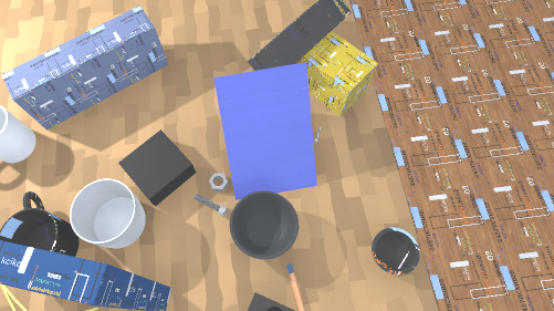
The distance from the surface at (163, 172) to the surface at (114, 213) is 10.2 cm.
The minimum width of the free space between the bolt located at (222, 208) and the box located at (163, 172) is 2.9 cm.
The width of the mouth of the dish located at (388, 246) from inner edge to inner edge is 5.7 cm.
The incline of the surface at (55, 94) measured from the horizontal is 90 degrees.
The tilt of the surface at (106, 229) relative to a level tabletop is 0 degrees.
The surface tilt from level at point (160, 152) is 0 degrees.
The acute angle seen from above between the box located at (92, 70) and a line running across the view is 34 degrees.
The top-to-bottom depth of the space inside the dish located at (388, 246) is 1.7 cm.
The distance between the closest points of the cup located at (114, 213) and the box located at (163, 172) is 1.1 cm.
